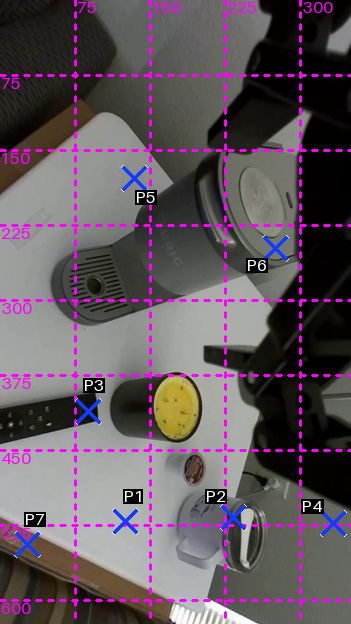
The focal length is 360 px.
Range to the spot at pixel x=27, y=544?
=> Roughly 433 mm from the viewpoint.
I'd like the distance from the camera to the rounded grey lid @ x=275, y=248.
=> It's about 306 mm away.
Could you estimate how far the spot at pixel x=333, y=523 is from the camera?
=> I'd say 919 mm.
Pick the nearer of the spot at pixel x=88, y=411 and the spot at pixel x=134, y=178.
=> The spot at pixel x=88, y=411 is nearer.
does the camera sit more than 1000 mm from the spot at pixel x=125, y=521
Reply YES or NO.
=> NO
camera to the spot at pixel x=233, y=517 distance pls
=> About 501 mm from the camera.
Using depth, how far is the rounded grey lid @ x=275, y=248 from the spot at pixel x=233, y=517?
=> They're about 394 mm apart.
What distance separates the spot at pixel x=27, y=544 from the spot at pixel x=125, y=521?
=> That's roughly 126 mm.
